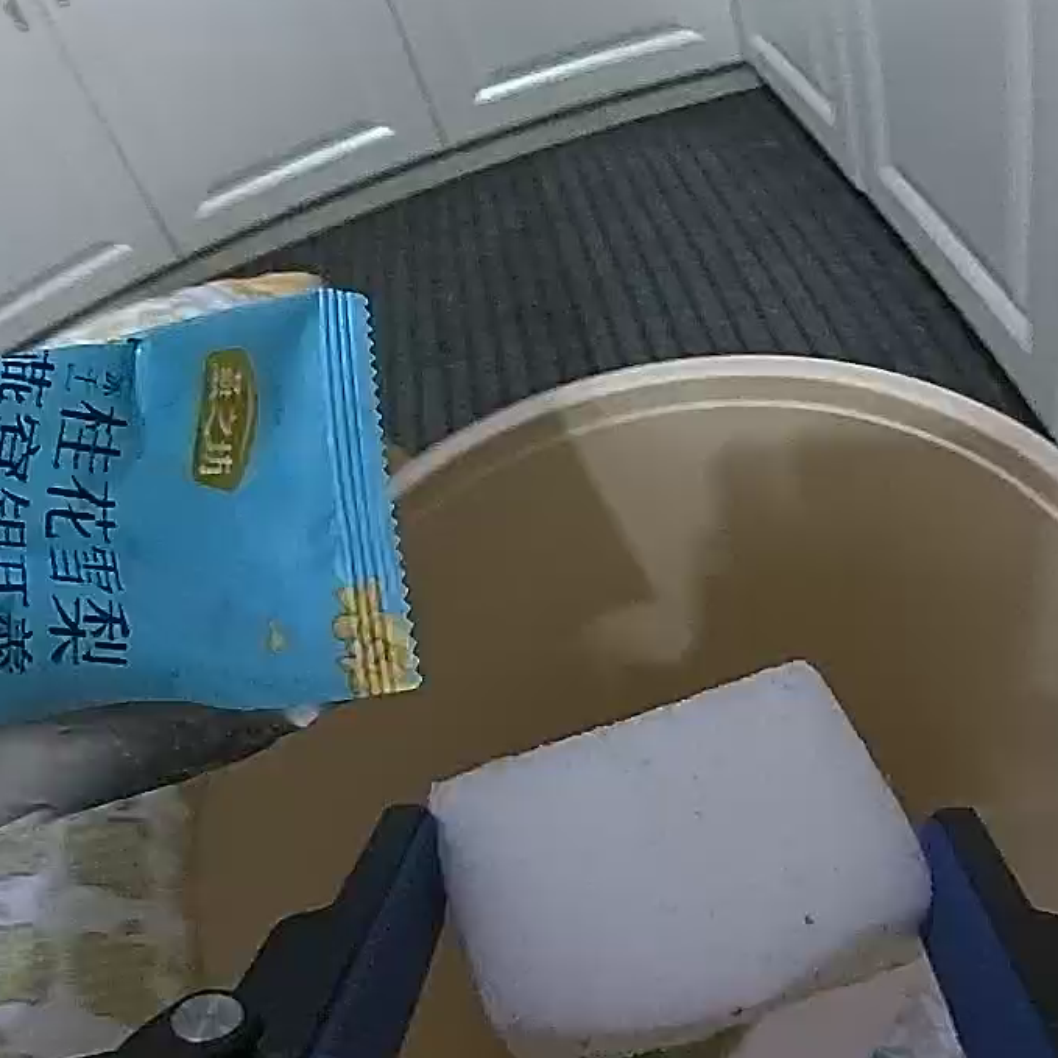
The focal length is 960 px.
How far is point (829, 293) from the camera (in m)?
0.99
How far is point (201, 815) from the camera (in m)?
0.19
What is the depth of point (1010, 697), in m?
0.30
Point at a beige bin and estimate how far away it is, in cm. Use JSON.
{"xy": [625, 543], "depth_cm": 32.5}
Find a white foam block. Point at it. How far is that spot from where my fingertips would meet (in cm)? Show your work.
Where the fingertips would meet: at (670, 849), depth ≈ 12.9 cm
White foam block: at (703, 859), depth ≈ 11.2 cm
Ahead = object depth − fingertip depth = 11.2 − 12.9 = -1.7 cm
Right of the fingertips ≈ 0.4 cm
Down from the fingertips ≈ -0.3 cm
Total distance = √(ahead² + right² + down²) = √((-1.7)² + 0.4² + (-0.3)²) = 1.8 cm
